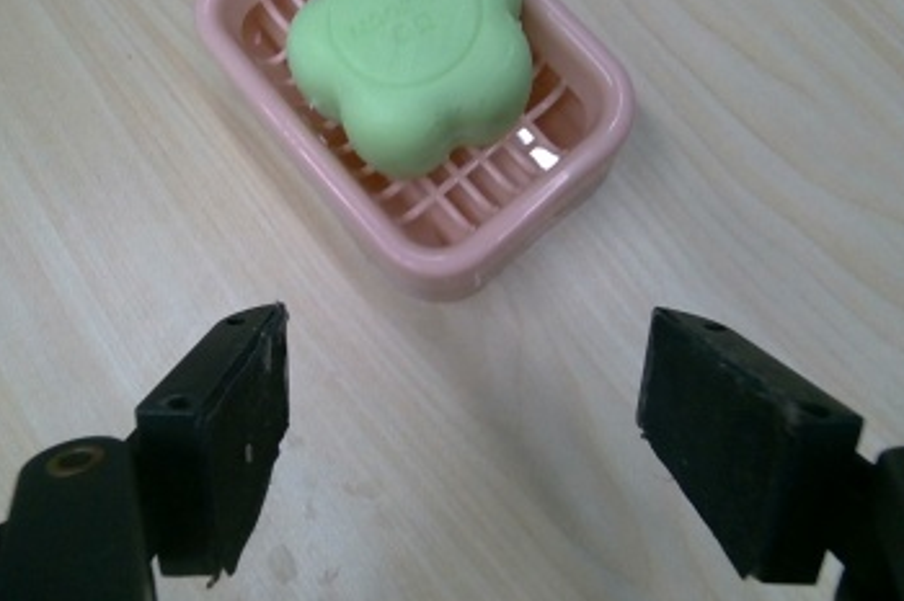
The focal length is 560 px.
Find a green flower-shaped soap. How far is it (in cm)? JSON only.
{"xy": [419, 68], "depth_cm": 13.8}
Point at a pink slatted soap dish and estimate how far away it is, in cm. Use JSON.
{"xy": [535, 207], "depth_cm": 15.2}
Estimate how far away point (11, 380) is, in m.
0.19
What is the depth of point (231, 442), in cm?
7.4
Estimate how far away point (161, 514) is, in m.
0.07
